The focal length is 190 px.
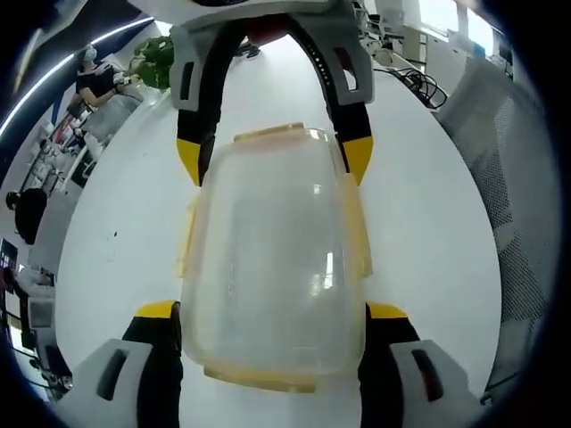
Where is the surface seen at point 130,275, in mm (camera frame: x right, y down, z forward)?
(-232, 92, 213)

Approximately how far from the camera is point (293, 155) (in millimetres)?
176

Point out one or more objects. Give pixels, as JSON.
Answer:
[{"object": "white table", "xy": [116, 214]}, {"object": "clear rectangular plastic food container", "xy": [272, 267]}]

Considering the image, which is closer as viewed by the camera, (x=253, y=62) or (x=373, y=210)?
(x=373, y=210)

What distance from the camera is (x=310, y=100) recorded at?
11.23 inches

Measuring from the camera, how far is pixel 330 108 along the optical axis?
91mm

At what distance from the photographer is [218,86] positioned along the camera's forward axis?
0.309ft

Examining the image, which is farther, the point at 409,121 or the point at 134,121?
the point at 134,121

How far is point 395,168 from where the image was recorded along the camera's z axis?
0.19 meters

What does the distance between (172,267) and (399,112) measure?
400mm

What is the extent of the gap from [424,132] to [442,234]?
0.530ft

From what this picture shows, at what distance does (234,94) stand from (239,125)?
6.18 inches

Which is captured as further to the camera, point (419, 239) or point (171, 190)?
point (171, 190)

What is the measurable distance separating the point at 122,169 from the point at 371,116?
605 millimetres

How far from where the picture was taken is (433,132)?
7.80 inches

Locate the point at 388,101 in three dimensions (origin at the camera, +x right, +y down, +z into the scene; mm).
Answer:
(188, -200, 247)

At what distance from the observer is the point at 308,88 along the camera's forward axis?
30.7cm

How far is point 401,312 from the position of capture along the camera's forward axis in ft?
0.26
